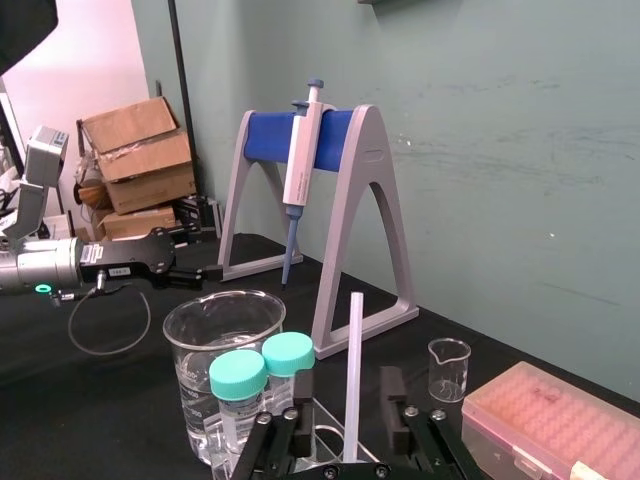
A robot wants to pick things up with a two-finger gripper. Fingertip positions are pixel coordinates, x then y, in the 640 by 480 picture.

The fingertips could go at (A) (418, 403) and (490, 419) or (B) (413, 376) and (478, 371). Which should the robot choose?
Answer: B

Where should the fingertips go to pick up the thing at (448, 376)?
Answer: [[416, 370], [479, 380]]

